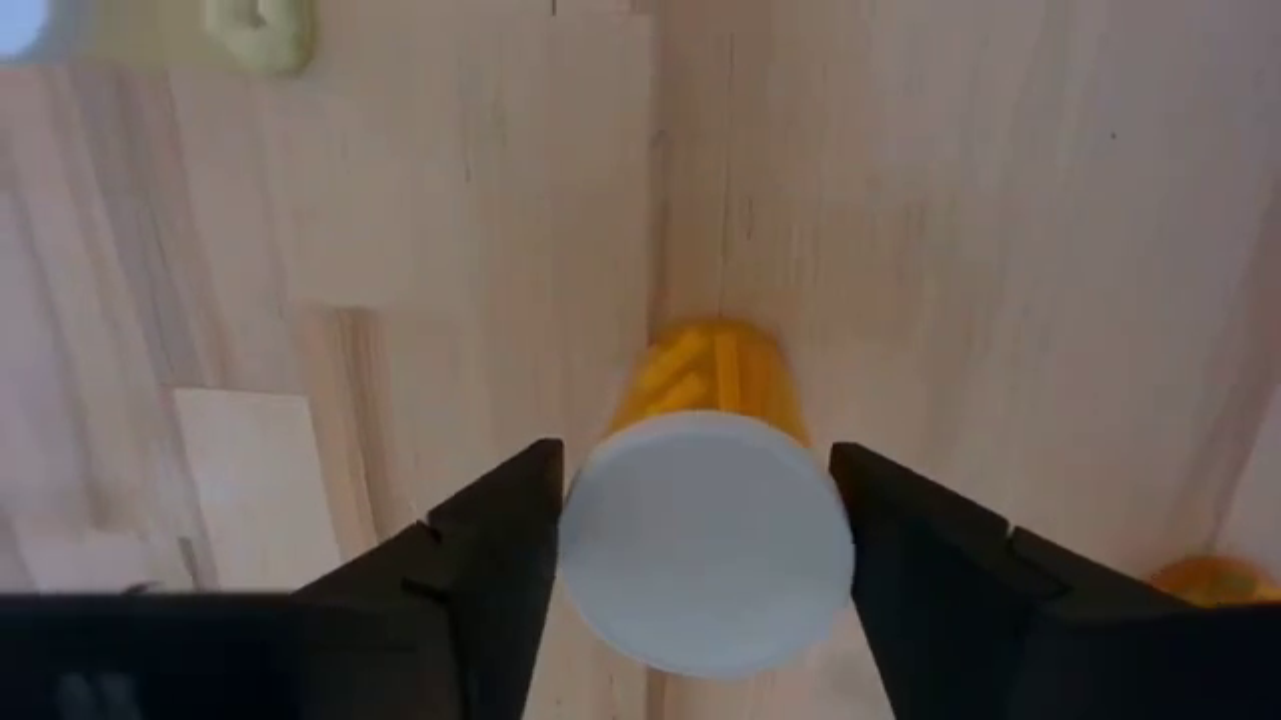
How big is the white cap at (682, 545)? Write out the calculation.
Actual size ≈ 3.8 cm
Opposite edges: (561, 545), (851, 545)
Size in the image = 851 - 561 = 290 px
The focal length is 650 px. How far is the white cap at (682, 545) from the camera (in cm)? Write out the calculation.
Distance = focal length · actual size / size in the image = 650 · 3.8 / 290 = 8.5 cm
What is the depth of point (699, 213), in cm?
13.3
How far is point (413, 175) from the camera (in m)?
0.141
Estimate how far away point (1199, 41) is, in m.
0.107
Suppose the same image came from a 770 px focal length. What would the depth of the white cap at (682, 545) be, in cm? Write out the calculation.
Distance = focal length · actual size / size in the image = 770 · 3.8 / 290 = 10.1 cm
